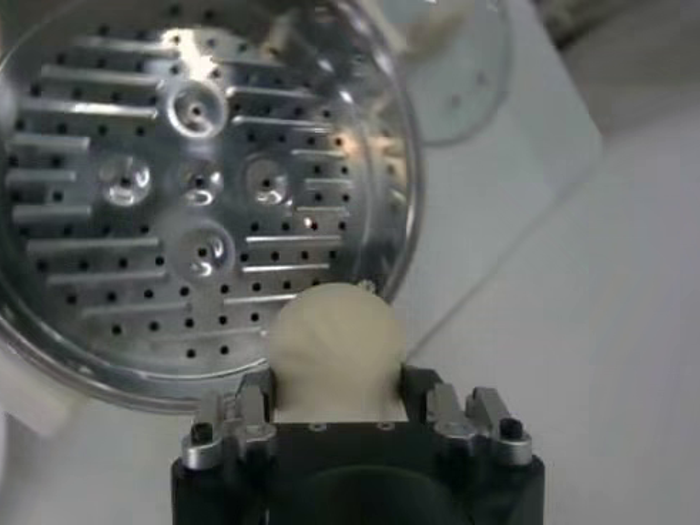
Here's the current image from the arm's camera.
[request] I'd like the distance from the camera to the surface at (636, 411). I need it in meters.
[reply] About 0.736 meters.
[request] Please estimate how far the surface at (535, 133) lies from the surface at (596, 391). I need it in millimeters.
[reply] About 383 millimeters.
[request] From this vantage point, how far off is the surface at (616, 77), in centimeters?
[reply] About 100.8 centimeters.
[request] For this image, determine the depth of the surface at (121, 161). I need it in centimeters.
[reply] About 32.1 centimeters.
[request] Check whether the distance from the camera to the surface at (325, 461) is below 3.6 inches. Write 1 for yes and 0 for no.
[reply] 0
